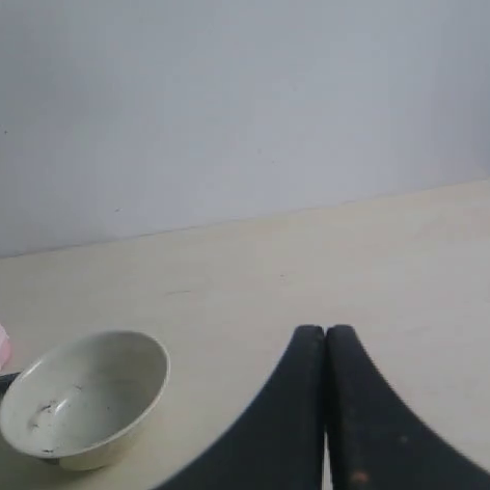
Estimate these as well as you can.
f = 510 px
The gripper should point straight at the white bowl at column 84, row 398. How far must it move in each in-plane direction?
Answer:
left: 202 millimeters, down: 226 millimeters
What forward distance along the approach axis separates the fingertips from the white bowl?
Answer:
267 millimeters
